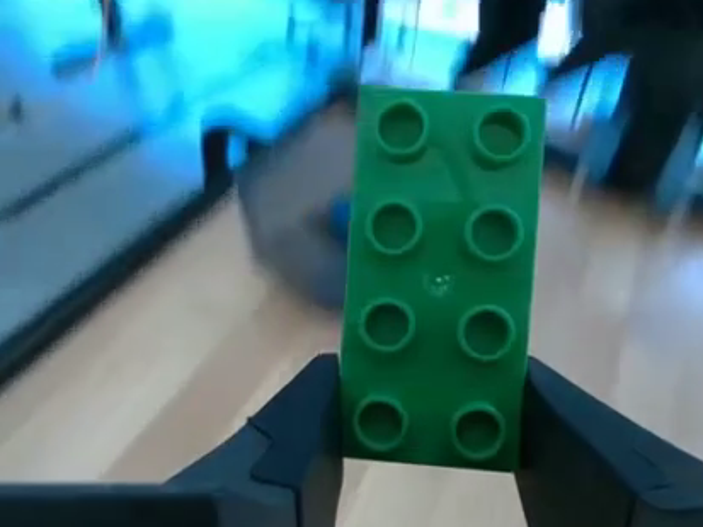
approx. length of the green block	62 millimeters.
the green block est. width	30 millimeters.
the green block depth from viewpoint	92 millimeters.
